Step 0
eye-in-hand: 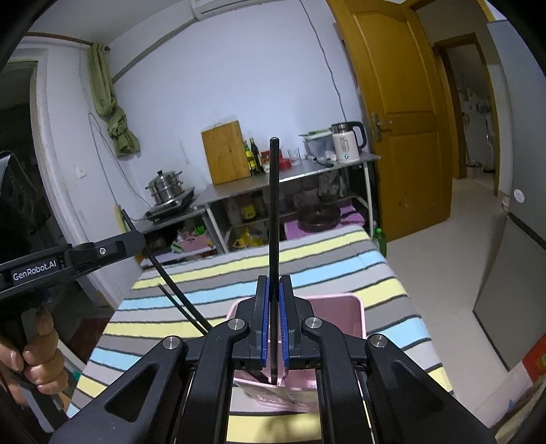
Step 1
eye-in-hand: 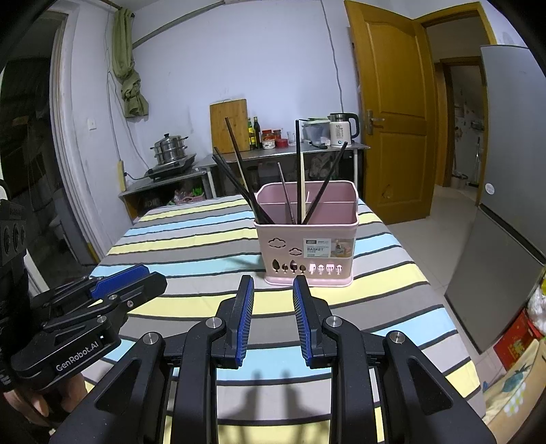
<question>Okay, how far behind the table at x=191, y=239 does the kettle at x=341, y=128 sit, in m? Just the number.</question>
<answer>0.70</answer>
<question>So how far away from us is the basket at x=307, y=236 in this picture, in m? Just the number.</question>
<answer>0.28</answer>
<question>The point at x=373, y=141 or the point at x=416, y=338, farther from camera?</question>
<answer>point at x=373, y=141</answer>
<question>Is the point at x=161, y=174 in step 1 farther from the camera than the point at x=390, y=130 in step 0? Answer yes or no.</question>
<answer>yes</answer>
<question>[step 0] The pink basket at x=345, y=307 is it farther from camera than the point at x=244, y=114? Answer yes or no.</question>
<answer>no</answer>
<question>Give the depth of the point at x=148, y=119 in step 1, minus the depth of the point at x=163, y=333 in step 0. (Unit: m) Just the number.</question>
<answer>1.06</answer>
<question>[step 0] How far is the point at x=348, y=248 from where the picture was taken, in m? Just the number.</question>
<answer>0.49</answer>
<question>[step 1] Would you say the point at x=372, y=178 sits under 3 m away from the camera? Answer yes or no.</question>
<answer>yes</answer>
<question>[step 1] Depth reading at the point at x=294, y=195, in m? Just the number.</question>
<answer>0.36</answer>
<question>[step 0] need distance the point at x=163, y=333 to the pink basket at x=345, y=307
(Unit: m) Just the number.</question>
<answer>0.40</answer>
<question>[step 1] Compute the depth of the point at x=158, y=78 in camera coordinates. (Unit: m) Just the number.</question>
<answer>1.28</answer>
